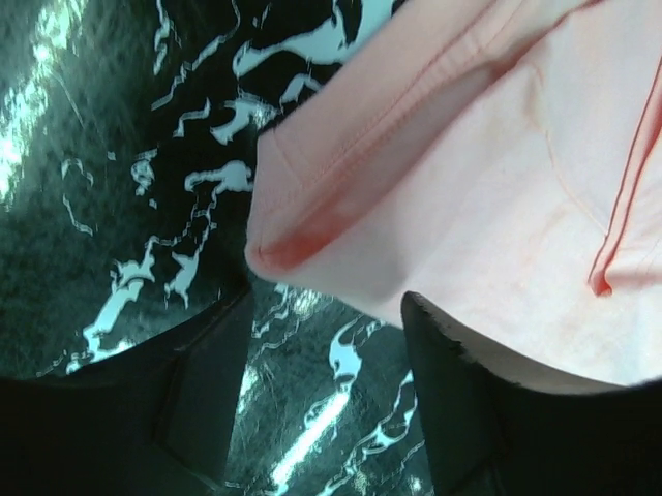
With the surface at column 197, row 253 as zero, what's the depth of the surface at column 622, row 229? 59 millimetres, approximately.
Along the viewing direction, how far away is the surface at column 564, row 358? 238 millimetres from the camera.
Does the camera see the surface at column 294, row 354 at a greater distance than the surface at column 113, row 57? yes
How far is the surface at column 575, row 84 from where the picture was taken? The surface at column 575, row 84 sits about 142 millimetres away.
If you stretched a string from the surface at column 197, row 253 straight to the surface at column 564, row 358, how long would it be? Somewhere around 220 millimetres.
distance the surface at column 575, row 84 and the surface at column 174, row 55 Roughly 133 millimetres in a straight line.
